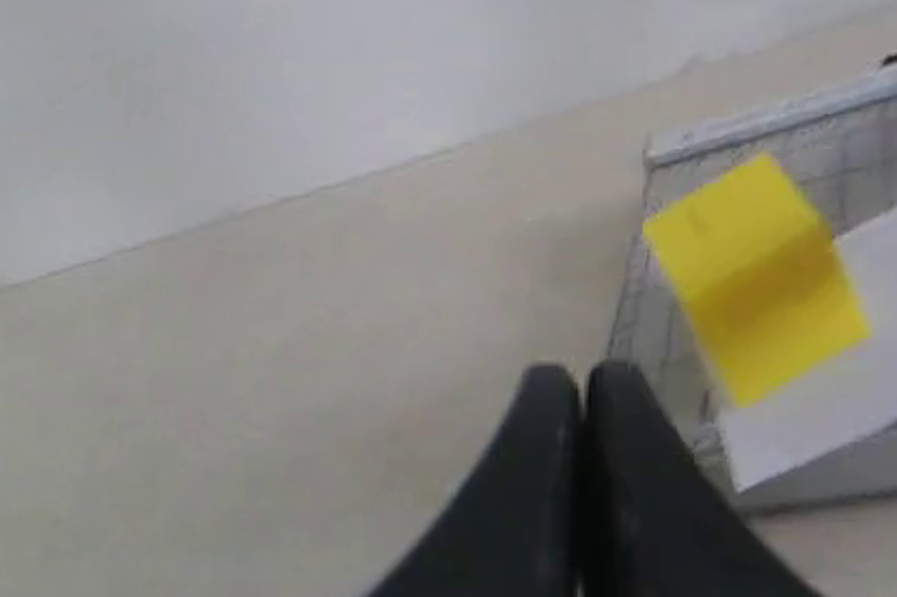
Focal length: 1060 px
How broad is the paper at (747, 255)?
2.5 in, roughly.
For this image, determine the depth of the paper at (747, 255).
Roughly 15.9 in.
